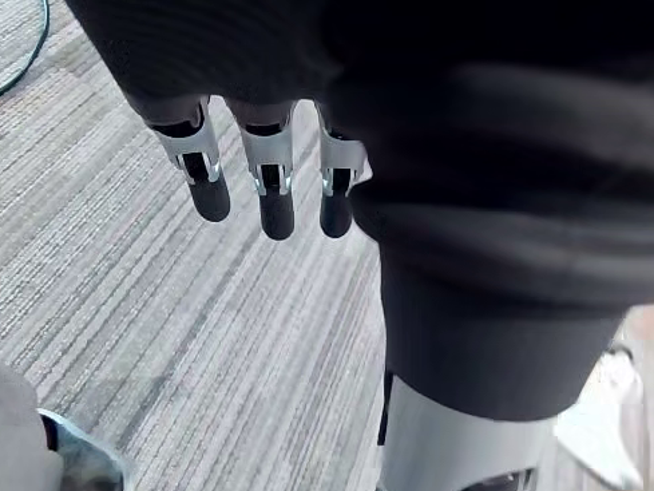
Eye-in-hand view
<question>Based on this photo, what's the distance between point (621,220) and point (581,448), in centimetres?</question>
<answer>74.4</answer>
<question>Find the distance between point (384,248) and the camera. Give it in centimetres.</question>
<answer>6.6</answer>
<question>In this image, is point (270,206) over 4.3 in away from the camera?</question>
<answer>yes</answer>
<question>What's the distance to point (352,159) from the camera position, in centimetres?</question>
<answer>13.4</answer>
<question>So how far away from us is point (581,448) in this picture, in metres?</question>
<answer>0.603</answer>
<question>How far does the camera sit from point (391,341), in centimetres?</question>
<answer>7.2</answer>
